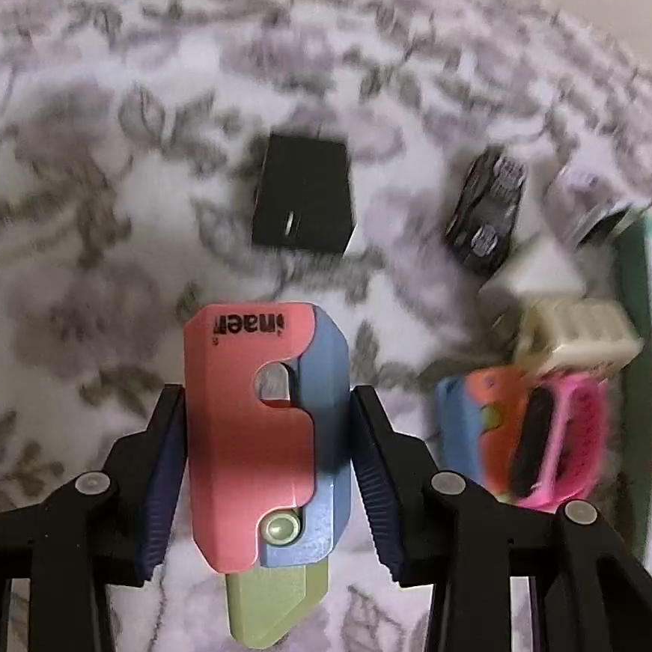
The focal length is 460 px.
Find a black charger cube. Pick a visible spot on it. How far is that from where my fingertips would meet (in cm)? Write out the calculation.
Where the fingertips would meet: at (263, 400), depth ≈ 13.1 cm
Black charger cube: at (302, 203), depth ≈ 18.7 cm
Ahead = object depth - fingertip depth = 18.7 - 13.1 = 5.6 cm
Right of the fingertips ≈ 1.6 cm
Down from the fingertips ≈ -6.7 cm
Straight-line distance = √(ahead² + right² + down²) = √(5.6² + 1.6² + (-6.7)²) = 8.9 cm
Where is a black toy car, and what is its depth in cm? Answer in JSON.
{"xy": [480, 227], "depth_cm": 20.6}
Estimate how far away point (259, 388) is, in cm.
10.6
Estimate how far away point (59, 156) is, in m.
0.220
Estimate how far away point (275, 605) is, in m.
0.104
